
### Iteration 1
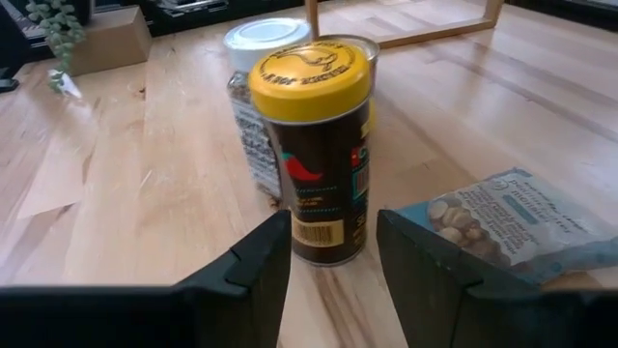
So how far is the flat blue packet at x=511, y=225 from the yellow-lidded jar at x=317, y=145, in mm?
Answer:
About 110 mm, straight-line.
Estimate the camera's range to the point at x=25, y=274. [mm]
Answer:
It's roughly 190 mm from the lens.

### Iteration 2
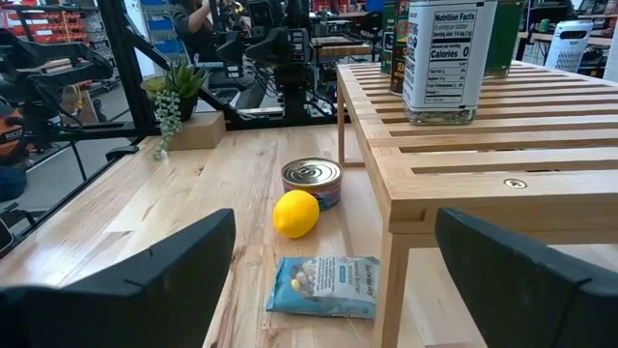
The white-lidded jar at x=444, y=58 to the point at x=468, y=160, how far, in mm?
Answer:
The distance is about 70 mm.
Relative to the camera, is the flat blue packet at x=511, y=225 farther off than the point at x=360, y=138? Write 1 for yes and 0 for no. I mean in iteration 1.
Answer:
1
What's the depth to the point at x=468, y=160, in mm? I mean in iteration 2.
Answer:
The camera is 163 mm from the point at x=468, y=160.
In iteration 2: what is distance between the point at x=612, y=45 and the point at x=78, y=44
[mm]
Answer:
They're about 1572 mm apart.
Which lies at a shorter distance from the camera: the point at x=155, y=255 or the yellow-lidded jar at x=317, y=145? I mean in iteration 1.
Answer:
The yellow-lidded jar at x=317, y=145 is closer.
